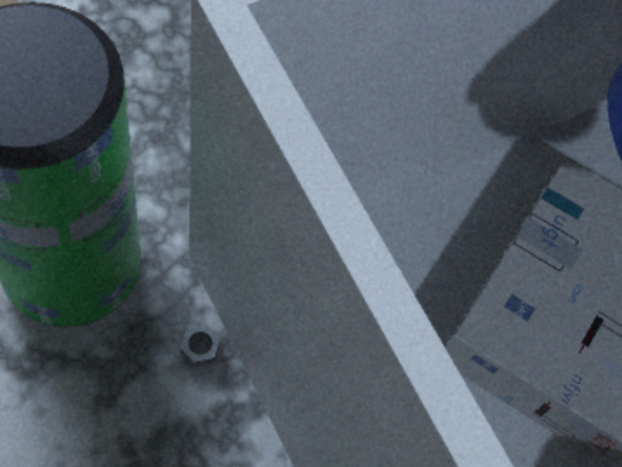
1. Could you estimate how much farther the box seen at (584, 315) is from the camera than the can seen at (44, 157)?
That's about 4.2 in.
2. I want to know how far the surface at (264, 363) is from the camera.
It's about 14.6 in away.
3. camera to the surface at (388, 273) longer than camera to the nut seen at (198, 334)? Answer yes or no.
No.
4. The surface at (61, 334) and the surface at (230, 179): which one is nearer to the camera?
The surface at (230, 179) sits closer.
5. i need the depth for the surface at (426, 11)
Somewhere near 12.6 in.
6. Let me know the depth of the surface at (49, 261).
13.7 in.
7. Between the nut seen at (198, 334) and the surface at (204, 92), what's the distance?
About 5.2 in.
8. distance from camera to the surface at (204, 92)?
Somewhere near 11.8 in.
